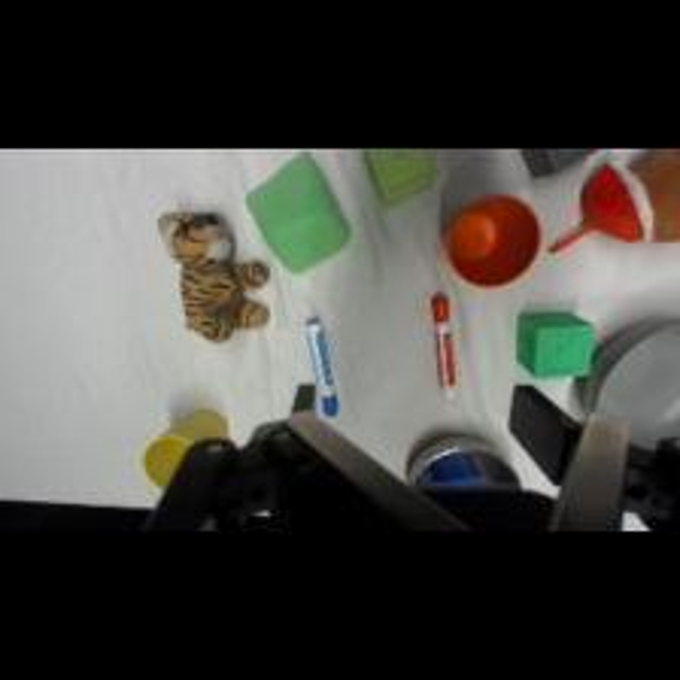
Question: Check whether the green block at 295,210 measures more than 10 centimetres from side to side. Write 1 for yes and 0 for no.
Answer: 0

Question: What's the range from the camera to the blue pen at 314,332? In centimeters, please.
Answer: 42 centimetres.

